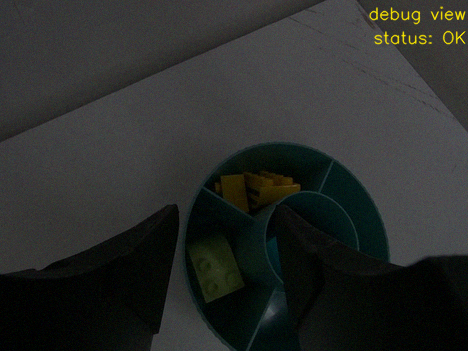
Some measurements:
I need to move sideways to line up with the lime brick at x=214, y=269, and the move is 10mm left.
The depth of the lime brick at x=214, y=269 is 206mm.
